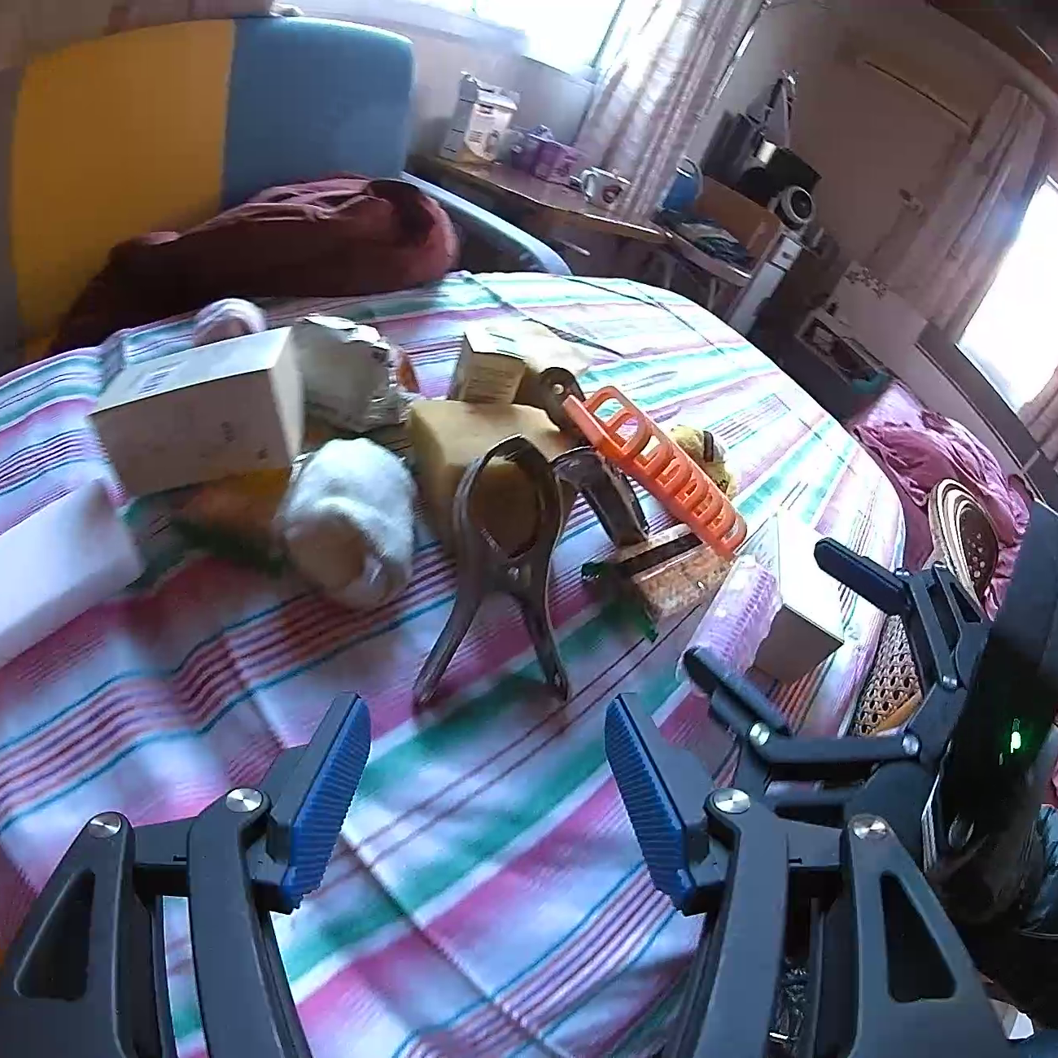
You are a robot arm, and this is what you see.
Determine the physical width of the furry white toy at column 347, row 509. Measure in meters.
Around 0.06 meters
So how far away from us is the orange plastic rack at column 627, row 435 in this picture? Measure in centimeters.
Around 22 centimeters
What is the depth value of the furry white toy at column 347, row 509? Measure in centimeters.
Around 19 centimeters
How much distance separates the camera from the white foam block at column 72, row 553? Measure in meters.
Around 0.16 meters
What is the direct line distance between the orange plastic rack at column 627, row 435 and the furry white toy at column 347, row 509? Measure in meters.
Around 0.13 meters
